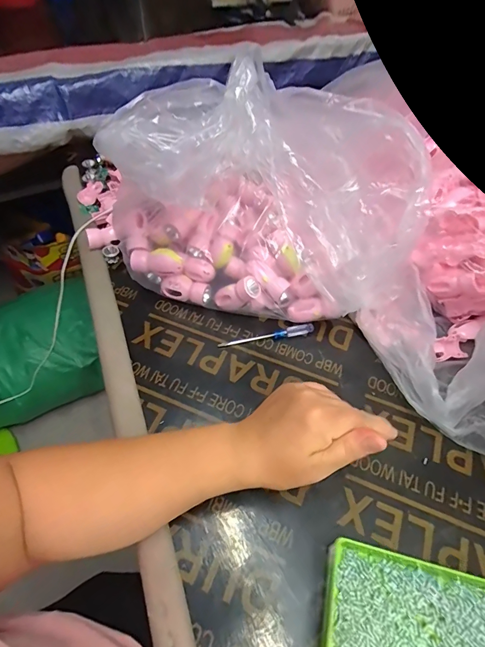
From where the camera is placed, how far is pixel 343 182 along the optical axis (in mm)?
449

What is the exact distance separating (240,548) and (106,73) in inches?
31.15

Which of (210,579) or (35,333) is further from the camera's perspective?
(35,333)

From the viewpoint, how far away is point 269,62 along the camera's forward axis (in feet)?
2.550

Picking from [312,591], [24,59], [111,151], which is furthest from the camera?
[24,59]

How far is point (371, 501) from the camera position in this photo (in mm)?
367

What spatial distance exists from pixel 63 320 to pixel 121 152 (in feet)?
2.458

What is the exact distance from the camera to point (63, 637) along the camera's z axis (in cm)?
32.4

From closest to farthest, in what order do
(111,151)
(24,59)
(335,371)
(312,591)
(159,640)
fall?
1. (159,640)
2. (312,591)
3. (111,151)
4. (335,371)
5. (24,59)

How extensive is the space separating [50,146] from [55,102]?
0.078 metres

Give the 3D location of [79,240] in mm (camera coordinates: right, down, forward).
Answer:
(-256, -130, 564)

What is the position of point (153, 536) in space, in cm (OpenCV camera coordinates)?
(-8.1, 19.3, 32.7)

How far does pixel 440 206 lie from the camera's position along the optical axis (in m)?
0.460

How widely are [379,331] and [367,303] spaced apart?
0.041 m

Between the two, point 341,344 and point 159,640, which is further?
point 341,344

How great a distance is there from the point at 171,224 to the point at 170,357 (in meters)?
0.181

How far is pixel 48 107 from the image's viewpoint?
0.626 metres

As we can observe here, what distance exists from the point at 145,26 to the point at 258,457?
1285 mm

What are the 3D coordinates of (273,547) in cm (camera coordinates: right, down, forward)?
(2.9, 21.3, 34.2)

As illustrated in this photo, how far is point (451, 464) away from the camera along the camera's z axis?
390 mm

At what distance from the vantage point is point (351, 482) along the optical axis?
1.241ft

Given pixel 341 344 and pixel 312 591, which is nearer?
pixel 312 591

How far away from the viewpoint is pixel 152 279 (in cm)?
51.0
